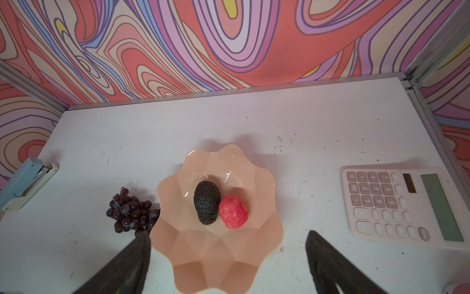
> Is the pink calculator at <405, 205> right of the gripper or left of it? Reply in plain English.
Aligning the TCP with the pink calculator at <405, 205> requires a shift to the right.
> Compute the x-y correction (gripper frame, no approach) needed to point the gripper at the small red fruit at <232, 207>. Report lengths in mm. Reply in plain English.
In the gripper's own frame, pointing the fingers straight at the small red fruit at <232, 207> calls for a shift of 6 mm to the right and 149 mm down.
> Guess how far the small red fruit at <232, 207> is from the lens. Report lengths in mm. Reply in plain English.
The distance from the camera to the small red fruit at <232, 207> comes out to 315 mm.
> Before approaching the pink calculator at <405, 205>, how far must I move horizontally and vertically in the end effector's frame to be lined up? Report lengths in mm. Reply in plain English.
To center the pink calculator at <405, 205> on the tool axis, the gripper moves 322 mm to the right and 136 mm down.
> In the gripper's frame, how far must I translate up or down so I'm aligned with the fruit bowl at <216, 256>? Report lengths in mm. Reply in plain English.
The gripper's vertical error to the fruit bowl at <216, 256>, expressed in its own frame, is 232 mm down.
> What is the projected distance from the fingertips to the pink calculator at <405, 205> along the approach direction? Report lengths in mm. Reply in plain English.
Projected onto the approach axis, the distance from the fingertips to the pink calculator at <405, 205> comes to 164 mm.
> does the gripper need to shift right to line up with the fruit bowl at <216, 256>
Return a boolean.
false
